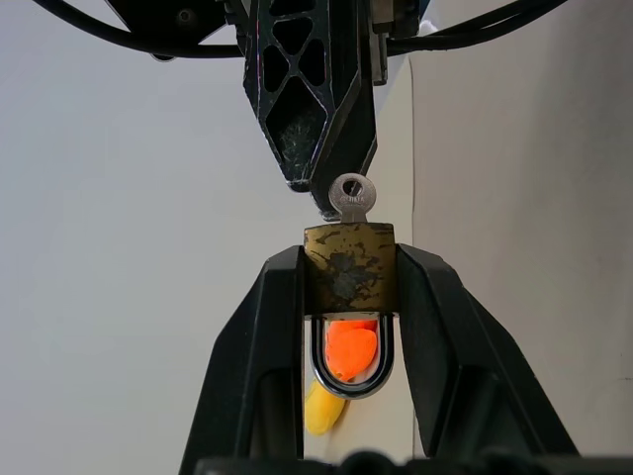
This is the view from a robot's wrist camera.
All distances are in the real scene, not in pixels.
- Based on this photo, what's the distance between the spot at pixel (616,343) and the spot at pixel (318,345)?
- ~13.3 cm
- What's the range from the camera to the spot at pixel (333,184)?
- I'd say 9.9 cm.
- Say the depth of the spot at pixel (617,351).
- Somewhere near 15.2 cm.
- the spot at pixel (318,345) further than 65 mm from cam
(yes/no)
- yes
